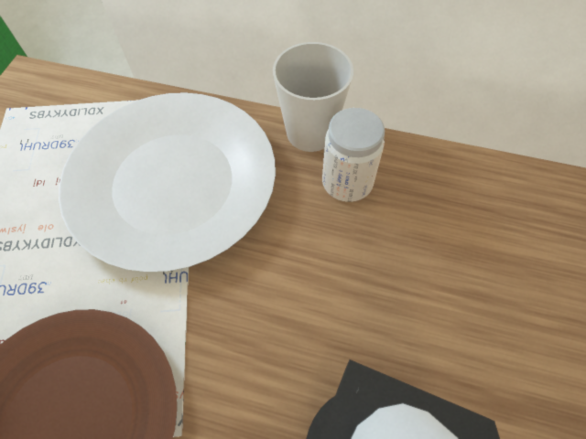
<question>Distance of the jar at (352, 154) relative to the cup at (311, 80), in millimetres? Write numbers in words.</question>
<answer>one hundred fifty-four millimetres</answer>
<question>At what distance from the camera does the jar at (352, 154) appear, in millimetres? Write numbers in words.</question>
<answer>four hundred sixty-three millimetres</answer>
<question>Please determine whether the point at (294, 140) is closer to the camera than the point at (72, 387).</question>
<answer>no</answer>
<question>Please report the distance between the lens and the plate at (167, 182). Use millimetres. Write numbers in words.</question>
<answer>five hundred fifty-six millimetres</answer>
